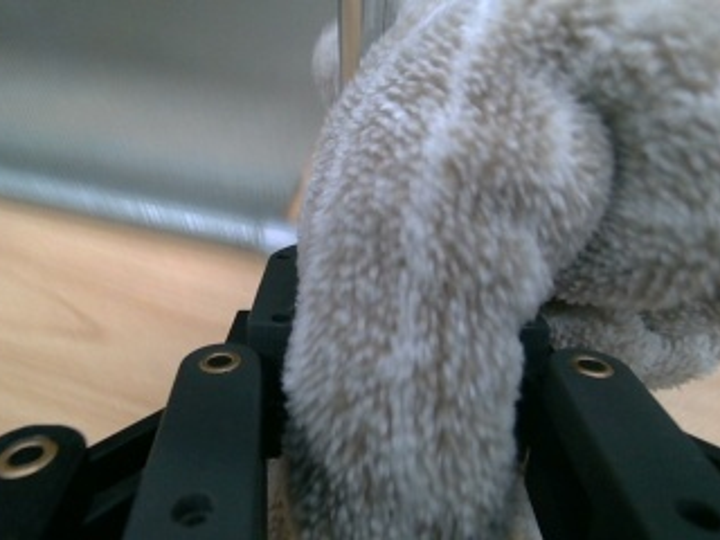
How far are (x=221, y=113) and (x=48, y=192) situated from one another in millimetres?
66

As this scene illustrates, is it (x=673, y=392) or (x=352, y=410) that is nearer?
(x=352, y=410)

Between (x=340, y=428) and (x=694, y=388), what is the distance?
10.9cm

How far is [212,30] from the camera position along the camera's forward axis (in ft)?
0.69

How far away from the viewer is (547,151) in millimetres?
69

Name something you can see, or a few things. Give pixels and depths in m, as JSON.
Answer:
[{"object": "fluffy grey cloth", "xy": [487, 246], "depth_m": 0.068}]

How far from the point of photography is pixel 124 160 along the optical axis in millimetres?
165

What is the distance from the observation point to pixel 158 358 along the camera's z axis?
0.413 ft

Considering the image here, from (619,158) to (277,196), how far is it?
0.11m

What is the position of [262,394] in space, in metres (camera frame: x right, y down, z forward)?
(-0.013, 0.017, 0.066)

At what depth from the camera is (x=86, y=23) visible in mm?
210

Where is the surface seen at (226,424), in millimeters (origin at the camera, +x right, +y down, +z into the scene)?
(-17, 19, 59)

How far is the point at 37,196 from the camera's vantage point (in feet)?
0.51

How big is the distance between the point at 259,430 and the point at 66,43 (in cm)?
21.5

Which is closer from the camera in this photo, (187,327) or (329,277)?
(329,277)

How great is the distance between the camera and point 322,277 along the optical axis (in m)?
0.07

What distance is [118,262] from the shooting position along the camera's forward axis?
14.2cm

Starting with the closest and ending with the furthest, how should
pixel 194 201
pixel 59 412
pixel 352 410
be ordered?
pixel 352 410, pixel 59 412, pixel 194 201
